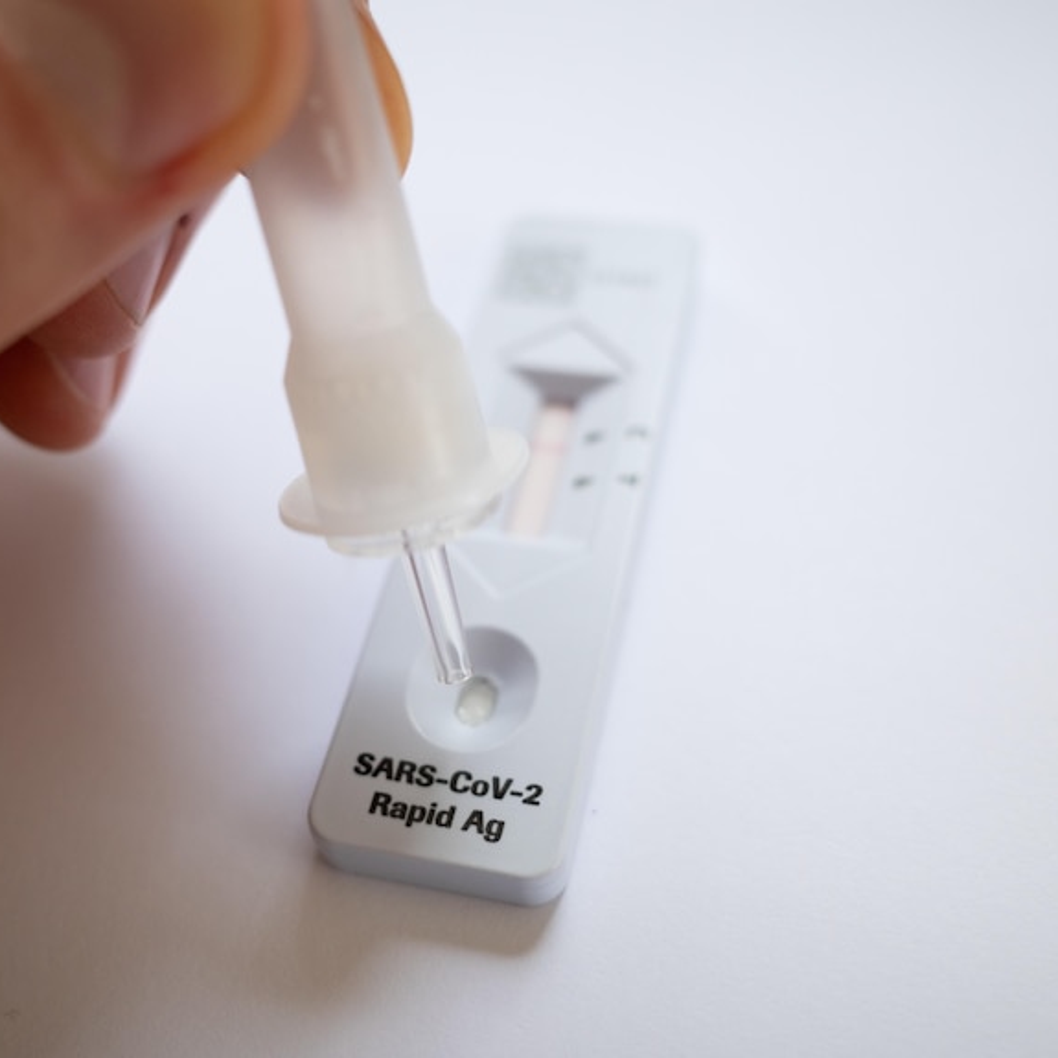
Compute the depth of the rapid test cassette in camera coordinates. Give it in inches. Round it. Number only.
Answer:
6
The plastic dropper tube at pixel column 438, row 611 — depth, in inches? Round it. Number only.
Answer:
6
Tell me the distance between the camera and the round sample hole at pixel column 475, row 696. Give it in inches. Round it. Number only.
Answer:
6
